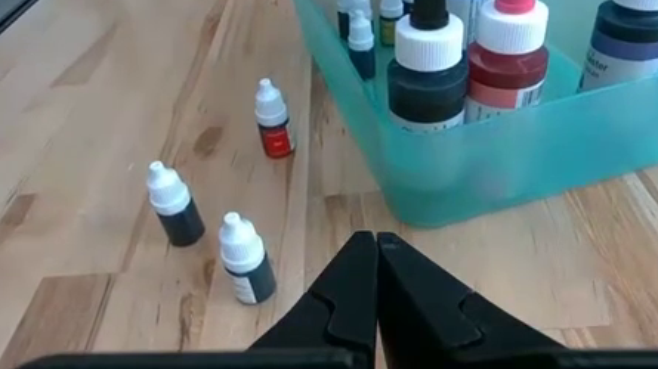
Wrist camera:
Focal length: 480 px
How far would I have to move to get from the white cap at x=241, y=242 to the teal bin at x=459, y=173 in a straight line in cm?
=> Around 9.6 centimetres.
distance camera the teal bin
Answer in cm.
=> Around 20.7 centimetres.
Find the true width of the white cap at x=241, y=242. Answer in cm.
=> Around 1.7 centimetres.
